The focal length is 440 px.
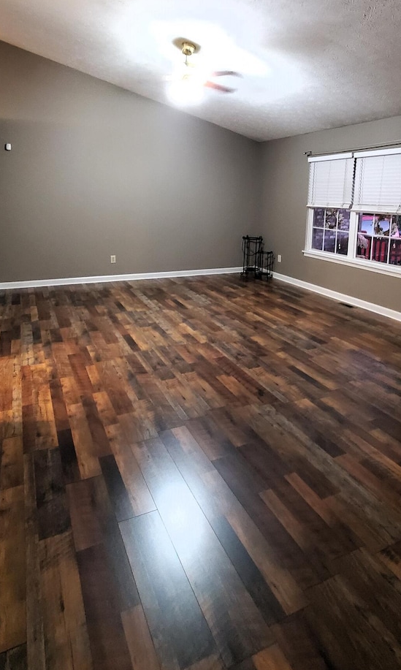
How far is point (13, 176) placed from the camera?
614cm

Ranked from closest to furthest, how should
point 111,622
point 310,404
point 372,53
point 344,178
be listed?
point 111,622 → point 310,404 → point 372,53 → point 344,178

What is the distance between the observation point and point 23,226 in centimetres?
632

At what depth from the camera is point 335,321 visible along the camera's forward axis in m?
5.12

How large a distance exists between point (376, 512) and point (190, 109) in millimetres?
6469

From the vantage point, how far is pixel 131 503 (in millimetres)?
2040

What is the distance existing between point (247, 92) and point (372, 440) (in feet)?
14.8

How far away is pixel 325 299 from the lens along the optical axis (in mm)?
6195

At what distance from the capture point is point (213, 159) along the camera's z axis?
7.41 metres

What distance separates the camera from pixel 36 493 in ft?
6.89

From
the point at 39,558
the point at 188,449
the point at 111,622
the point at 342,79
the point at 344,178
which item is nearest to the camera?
the point at 111,622

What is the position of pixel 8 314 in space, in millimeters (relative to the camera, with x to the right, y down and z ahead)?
(-2252, -237, 5144)

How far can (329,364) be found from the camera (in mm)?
3835

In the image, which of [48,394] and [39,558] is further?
[48,394]

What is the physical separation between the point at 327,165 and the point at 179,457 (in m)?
5.16

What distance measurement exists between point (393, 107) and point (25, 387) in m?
4.60

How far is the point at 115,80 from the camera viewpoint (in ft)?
20.4

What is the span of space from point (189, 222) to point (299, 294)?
2.32 m

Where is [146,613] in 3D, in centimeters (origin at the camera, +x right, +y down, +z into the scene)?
(-19, 96, 150)

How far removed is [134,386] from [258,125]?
5058mm

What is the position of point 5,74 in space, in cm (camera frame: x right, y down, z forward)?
(-259, -345, 587)

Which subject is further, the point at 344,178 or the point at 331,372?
the point at 344,178

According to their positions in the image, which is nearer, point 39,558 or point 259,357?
point 39,558
